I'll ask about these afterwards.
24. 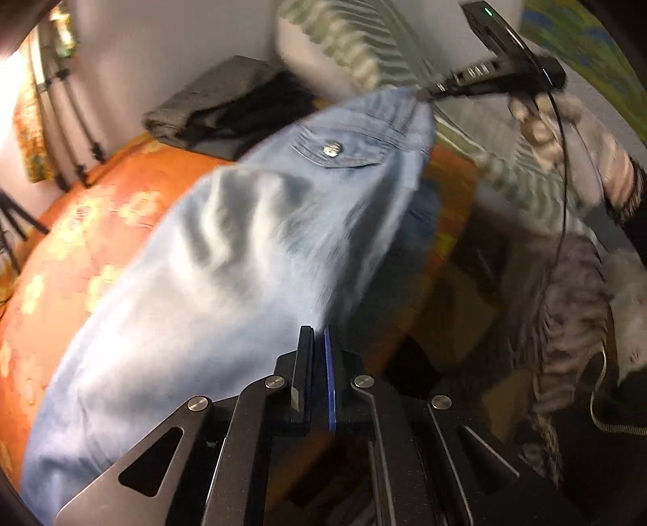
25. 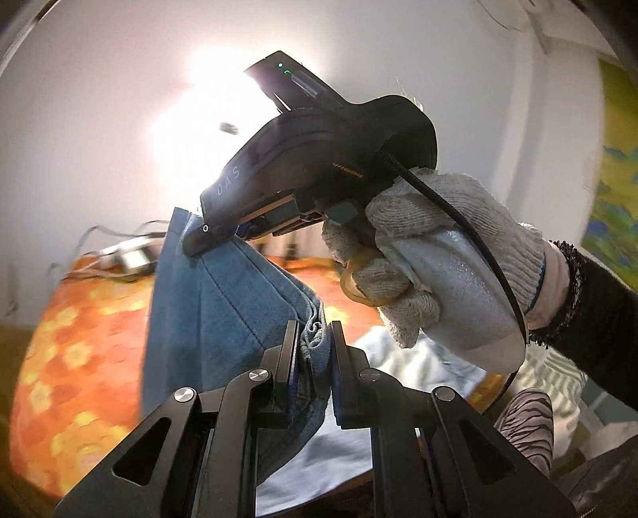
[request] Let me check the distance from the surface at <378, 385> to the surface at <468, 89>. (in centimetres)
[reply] The surface at <468, 89> lies at a distance from the surface at <378, 385> of about 100.3 cm.
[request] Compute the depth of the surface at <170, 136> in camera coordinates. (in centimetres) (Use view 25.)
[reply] From where the picture was taken, the surface at <170, 136> is about 48.1 cm away.
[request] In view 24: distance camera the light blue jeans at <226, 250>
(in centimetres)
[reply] The distance between the lens and the light blue jeans at <226, 250> is 18.4 cm.
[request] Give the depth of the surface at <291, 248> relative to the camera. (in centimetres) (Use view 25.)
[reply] The surface at <291, 248> appears at a camera distance of 78.9 cm.
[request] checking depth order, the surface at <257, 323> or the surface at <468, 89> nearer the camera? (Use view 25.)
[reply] The surface at <257, 323> and the surface at <468, 89> differ in depth, and the closer of them is the surface at <257, 323>.
